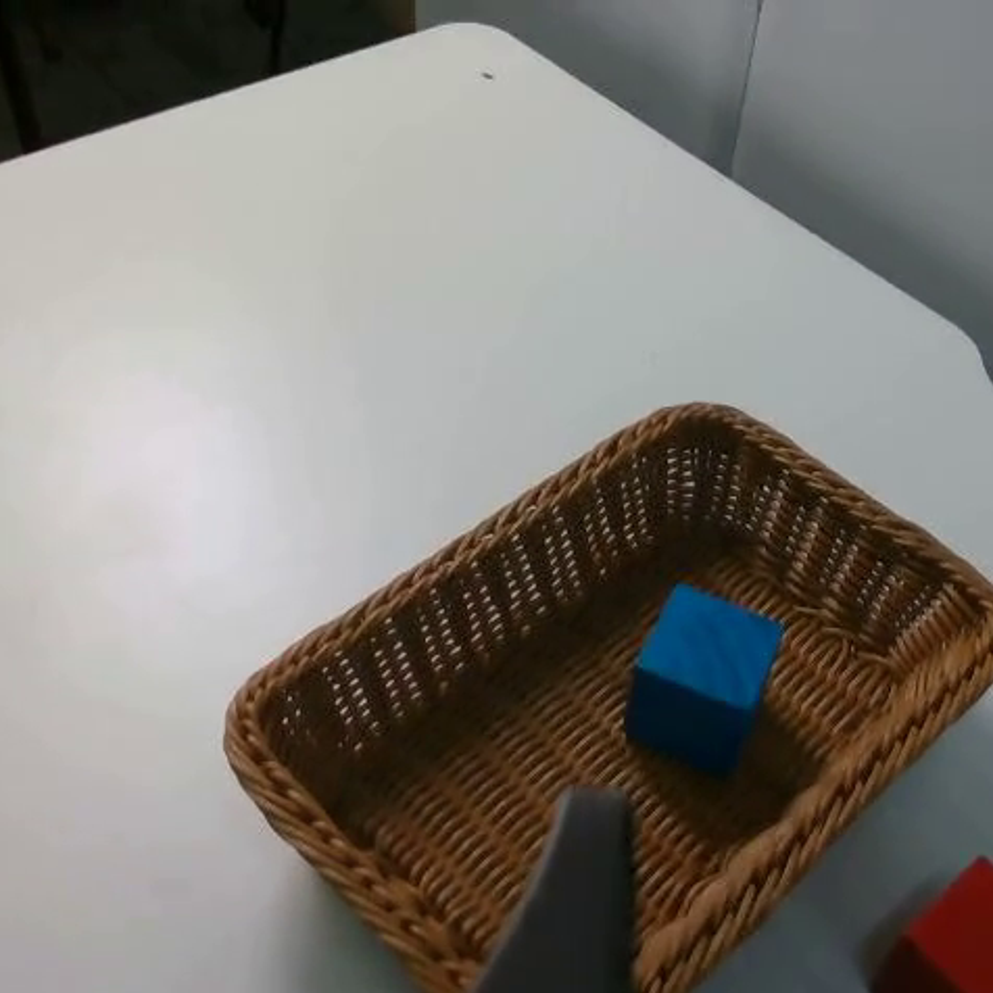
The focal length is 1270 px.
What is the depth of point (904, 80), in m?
0.793
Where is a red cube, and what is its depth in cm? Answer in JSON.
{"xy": [981, 946], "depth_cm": 45.4}
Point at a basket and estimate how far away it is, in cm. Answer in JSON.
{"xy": [478, 560], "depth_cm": 54.4}
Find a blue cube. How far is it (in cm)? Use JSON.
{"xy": [704, 672], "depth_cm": 50.9}
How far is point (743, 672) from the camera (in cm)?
51.0
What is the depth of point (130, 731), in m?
0.544
